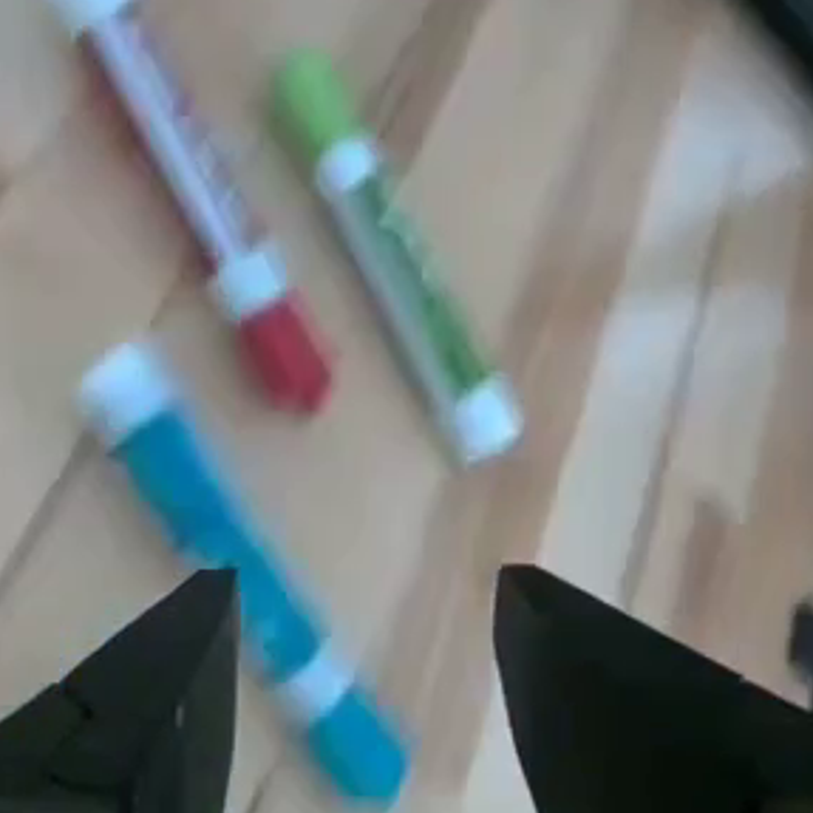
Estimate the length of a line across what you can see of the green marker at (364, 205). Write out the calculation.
Real size ≈ 12.4 cm
Endpoints: (285, 60), (498, 451)
Size in pixels = √((498 - 285)² + (451 - 60)²) = 445 px
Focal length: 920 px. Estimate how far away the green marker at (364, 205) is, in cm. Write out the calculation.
Depth = focal length × real size / size in pixels = 920 × 12.4 / 445 = 25.6 cm
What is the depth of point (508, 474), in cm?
27.6
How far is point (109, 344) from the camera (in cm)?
21.6
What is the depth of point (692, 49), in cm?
38.1
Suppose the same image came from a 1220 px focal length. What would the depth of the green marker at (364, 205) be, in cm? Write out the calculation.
Depth = focal length × real size / size in pixels = 1220 × 12.4 / 445 = 34.0 cm
